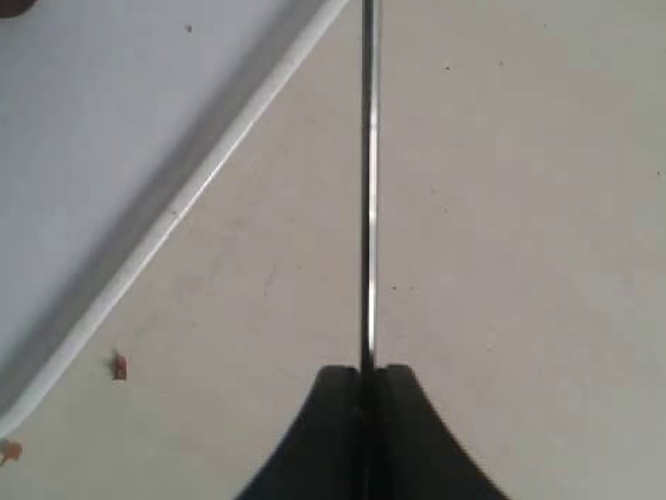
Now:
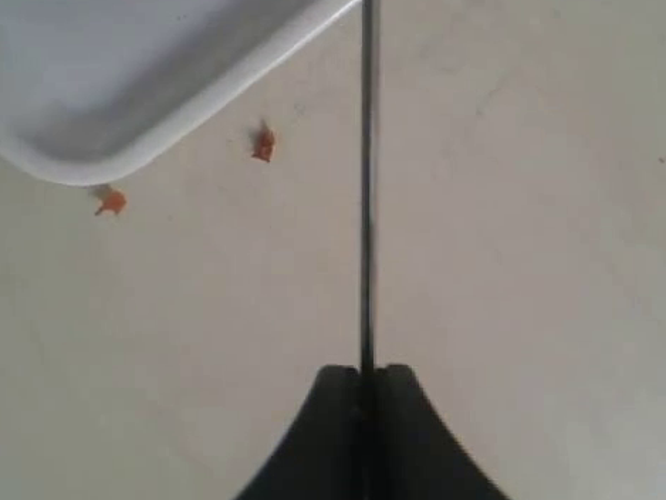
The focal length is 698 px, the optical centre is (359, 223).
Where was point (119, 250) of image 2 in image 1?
[25, 488]
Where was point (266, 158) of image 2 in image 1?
[123, 378]
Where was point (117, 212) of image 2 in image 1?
[16, 458]
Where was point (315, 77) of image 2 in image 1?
[145, 308]
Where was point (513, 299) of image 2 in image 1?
hidden
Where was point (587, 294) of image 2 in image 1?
hidden
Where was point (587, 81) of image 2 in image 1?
[329, 255]
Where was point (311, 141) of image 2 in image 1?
[154, 353]
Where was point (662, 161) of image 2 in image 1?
[396, 290]
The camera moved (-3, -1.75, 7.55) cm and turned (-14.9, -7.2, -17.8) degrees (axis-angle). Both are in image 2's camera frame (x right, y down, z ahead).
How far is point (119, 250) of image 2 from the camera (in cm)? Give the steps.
Same point in image 1: (25, 488)
Lens distortion: small
Corrected for the turn = (25, 488) rotated by (14.9, 7.2, 17.8) degrees = (106, 200)
Disparity in y = 200 - 250 = -50 px
Pixels from centre = 200 - 223 = -23 px
Depth = (focal length * move down - pixels from centre * move ahead) / disparity = (698 * (-1.75) - (-23) * 7.55) / (-50) = (-1221.5 - (-173.65)) / (-50) = -1047.85 / (-50) = 21.0 cm
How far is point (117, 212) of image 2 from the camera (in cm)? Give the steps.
Same point in image 1: (16, 458)
Lens distortion: small
Corrected for the turn = (16, 458) rotated by (14.9, 7.2, 17.8) degrees = (104, 172)
Disparity in y = 172 - 212 = -40 px
Pixels from centre = 172 - 223 = -51 px
Depth = (focal length * move down - pixels from centre * move ahead) / disparity = (698 * (-1.75) - (-51) * 7.55) / (-40) = (-1221.5 - (-385.05)) / (-40) = -836.45 / (-40) = 20.9 cm
